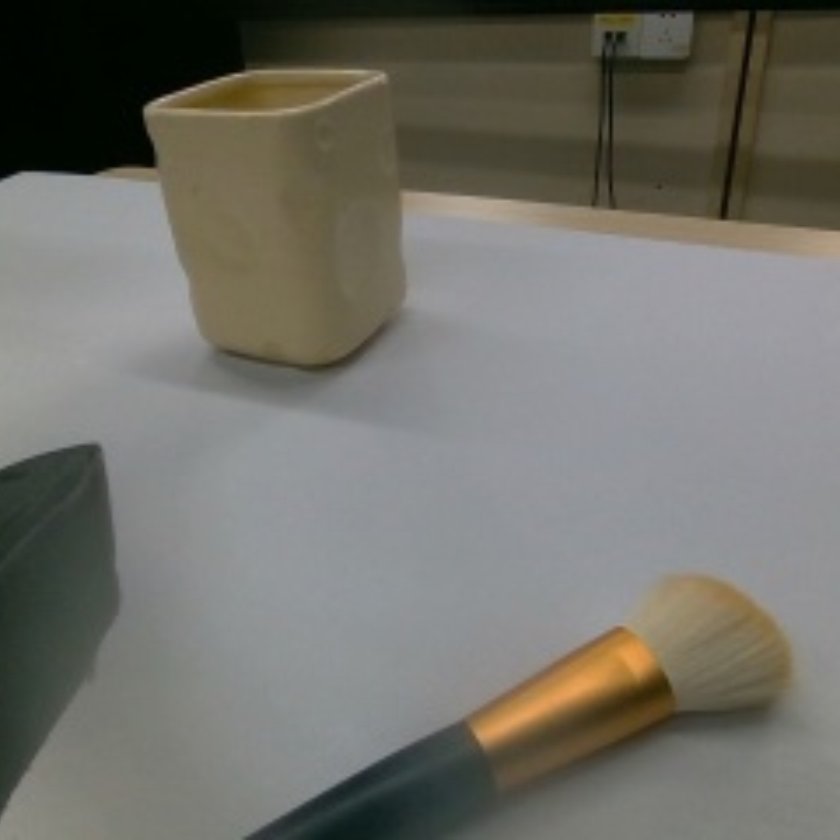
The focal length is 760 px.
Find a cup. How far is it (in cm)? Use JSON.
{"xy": [271, 138], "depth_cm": 27.1}
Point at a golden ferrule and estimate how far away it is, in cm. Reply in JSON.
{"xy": [600, 694], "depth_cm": 17.1}
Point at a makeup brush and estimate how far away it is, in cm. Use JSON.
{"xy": [694, 656], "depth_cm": 17.4}
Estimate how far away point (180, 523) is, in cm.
25.4
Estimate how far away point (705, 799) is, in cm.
16.3
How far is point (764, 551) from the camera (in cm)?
22.2
